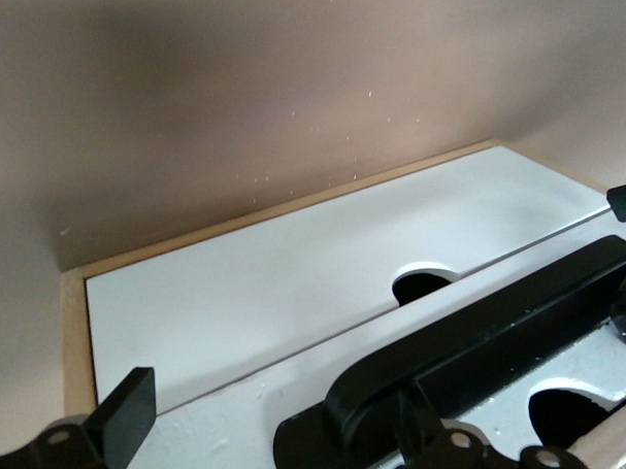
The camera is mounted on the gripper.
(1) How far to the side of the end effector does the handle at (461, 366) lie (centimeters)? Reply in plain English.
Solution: 7.4 centimetres right, approximately.
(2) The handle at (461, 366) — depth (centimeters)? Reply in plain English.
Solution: It's about 15.5 centimetres away.
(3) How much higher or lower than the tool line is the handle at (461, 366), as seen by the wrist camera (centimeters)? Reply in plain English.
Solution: A correction of 0.8 centimetres up.
